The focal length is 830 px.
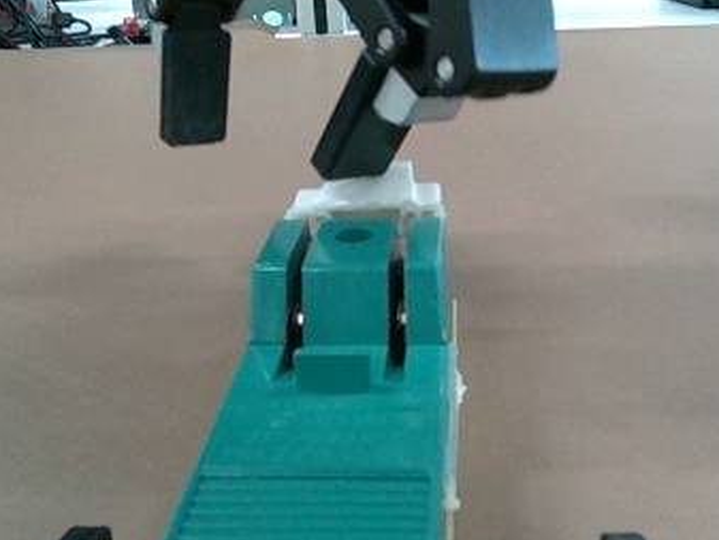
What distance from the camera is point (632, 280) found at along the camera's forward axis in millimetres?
265

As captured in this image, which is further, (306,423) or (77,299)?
(77,299)

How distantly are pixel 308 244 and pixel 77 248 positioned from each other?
15.7 cm

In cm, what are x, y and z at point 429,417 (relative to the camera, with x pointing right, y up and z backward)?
(1.3, -2.6, -14.8)

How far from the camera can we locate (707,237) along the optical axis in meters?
0.292

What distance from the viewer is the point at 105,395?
225mm

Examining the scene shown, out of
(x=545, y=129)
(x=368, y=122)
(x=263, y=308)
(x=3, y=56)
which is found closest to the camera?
(x=263, y=308)

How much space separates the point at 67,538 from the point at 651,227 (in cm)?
23.3

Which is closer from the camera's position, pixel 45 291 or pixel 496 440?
pixel 496 440

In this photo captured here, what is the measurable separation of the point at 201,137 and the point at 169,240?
5.7cm

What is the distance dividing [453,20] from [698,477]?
11.2cm

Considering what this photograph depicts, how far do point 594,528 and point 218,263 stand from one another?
17.5 centimetres

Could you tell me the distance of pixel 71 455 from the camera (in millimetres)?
202

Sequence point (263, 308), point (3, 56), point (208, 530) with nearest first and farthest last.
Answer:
point (208, 530) < point (263, 308) < point (3, 56)

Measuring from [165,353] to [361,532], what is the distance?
13.1 centimetres

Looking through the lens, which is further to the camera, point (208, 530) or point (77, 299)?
point (77, 299)

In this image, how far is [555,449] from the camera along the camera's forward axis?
0.622 feet

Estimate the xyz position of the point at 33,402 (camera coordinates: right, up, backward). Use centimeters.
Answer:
(-8.6, -3.5, -22.4)

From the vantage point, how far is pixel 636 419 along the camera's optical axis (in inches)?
7.79

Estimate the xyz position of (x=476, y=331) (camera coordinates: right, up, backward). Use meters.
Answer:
(0.035, -0.018, -0.241)

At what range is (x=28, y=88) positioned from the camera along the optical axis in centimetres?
58.2

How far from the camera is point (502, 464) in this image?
7.33 inches

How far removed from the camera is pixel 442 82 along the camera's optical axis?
0.179 metres
